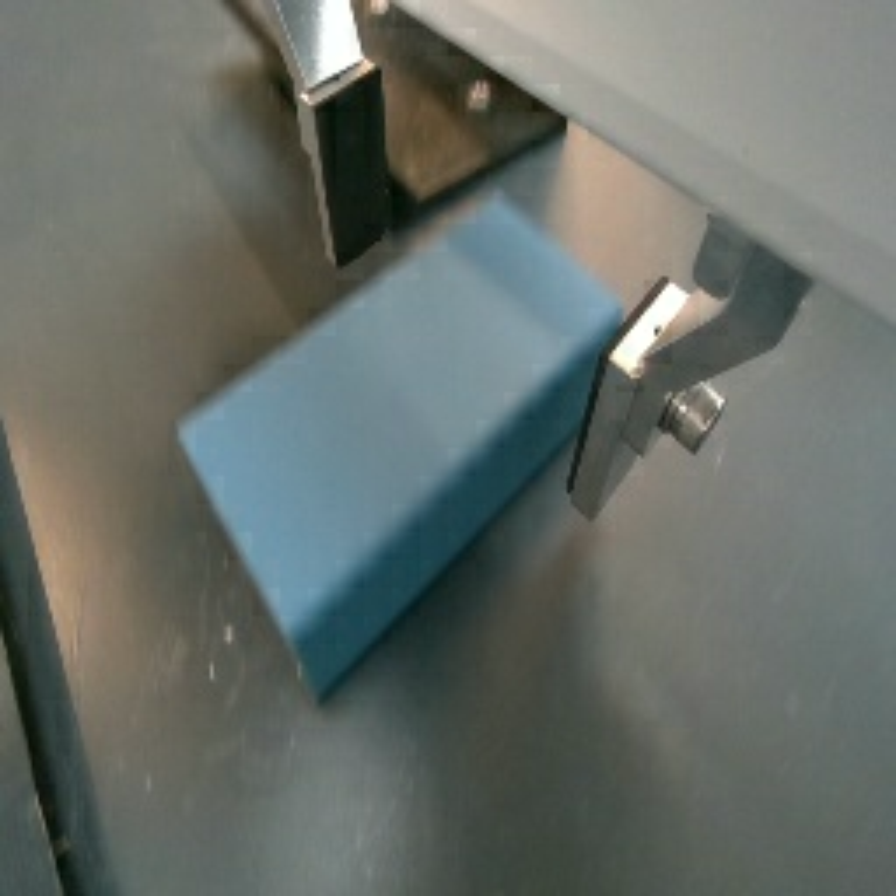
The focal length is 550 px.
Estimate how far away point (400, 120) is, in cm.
22.0
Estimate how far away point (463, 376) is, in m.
0.129
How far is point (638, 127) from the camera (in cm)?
7.0
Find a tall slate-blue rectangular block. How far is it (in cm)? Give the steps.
Position in the image: (348, 467)
Edges: (246, 565), (558, 253)
Size in the image = √((558 − 246)² + (565 − 253)²) = 441 px
Real size ≈ 9.8 cm
Distance from the camera = focal length × real size ÷ size in the image = 550 × 9.8 ÷ 441 = 12.2 cm
